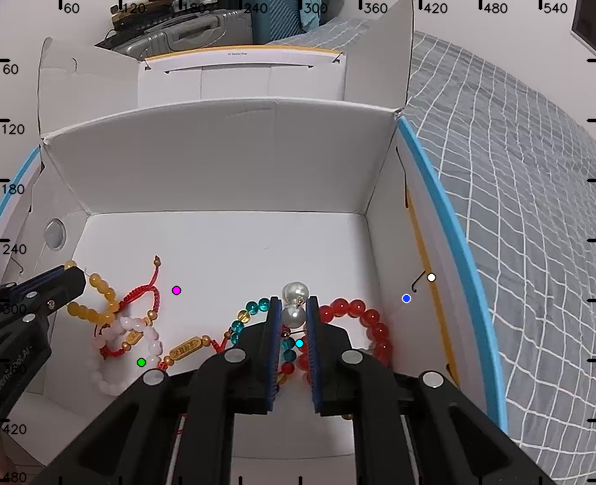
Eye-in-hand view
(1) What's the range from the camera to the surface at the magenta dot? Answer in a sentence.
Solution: Measured from the camera, the surface at the magenta dot is 0.212 meters away.
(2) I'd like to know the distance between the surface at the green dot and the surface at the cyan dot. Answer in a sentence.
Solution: Going straight from the surface at the green dot to the surface at the cyan dot covers 0.133 meters.
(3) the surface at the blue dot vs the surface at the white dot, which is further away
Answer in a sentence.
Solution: Of the surface at the blue dot and the surface at the white dot, the one with the larger depth is the surface at the blue dot.
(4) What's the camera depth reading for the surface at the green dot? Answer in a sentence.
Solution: Seen from the camera, the surface at the green dot lies at a depth of 0.172 meters.
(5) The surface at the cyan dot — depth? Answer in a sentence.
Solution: The surface at the cyan dot sits 0.189 meters from the camera.
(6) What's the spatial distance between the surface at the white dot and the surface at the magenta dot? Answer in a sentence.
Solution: The Euclidean distance from the surface at the white dot to the surface at the magenta dot measures 0.199 meters.
